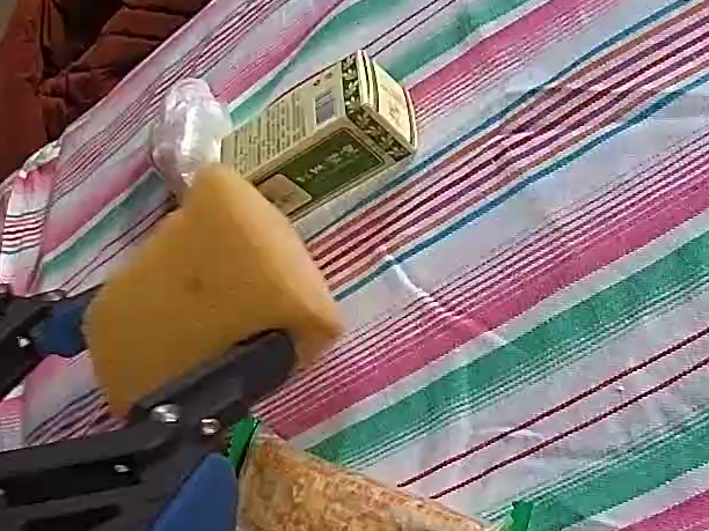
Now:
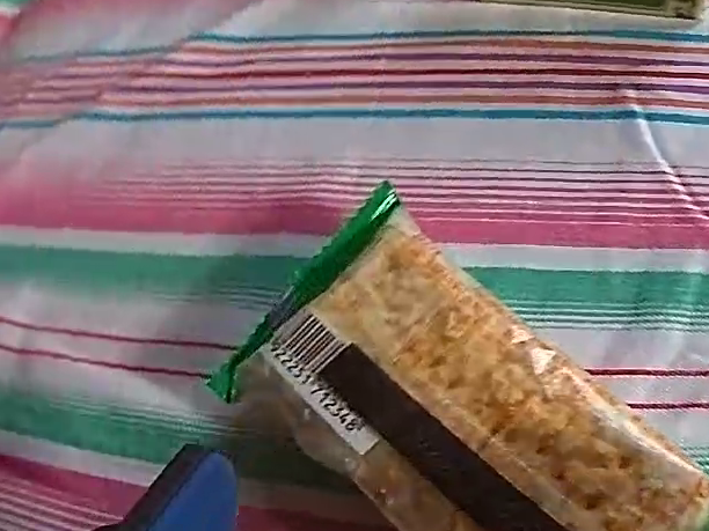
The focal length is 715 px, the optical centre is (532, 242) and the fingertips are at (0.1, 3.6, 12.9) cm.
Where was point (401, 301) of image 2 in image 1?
[268, 491]
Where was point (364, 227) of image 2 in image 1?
[241, 451]
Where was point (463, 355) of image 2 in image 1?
[308, 511]
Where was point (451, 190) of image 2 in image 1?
[295, 392]
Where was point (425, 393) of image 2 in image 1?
out of view
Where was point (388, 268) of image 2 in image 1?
[256, 473]
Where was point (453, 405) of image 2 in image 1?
out of view
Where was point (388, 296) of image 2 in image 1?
[260, 491]
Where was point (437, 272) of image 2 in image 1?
[280, 462]
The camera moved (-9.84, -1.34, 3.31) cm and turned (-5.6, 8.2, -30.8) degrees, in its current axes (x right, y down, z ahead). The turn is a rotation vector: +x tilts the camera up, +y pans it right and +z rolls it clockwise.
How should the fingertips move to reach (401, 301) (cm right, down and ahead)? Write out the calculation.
Match in image 1: (268, 491)
Lens distortion: too large to triangulate
Estimated depth ≈ 14.7 cm
Right of the camera = (x - centre x) · depth / focal length = (401 - 532) · 14.7 / 715 = -2.7 cm
Down from the camera = (y - centre y) · depth / focal length = (301 - 242) · 14.7 / 715 = 1.2 cm
Offset = (right, down, depth) - fingertips = (-2.7, 1.2, 14.7) - (0.1, 3.6, 12.9) = (-2.8, -2.4, 1.8) cm
Between the fingers? no
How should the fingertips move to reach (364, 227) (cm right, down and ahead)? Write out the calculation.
Match in image 1: (241, 451)
Lens distortion: too large to triangulate
Estimated depth ≈ 16.0 cm
Right of the camera = (x - centre x) · depth / focal length = (364 - 532) · 16.0 / 715 = -3.8 cm
Down from the camera = (y - centre y) · depth / focal length = (227 - 242) · 16.0 / 715 = -0.3 cm
Offset = (right, down, depth) - fingertips = (-3.8, -0.3, 16.0) - (0.1, 3.6, 12.9) = (-3.9, -3.9, 3.1) cm
Between the fingers? no
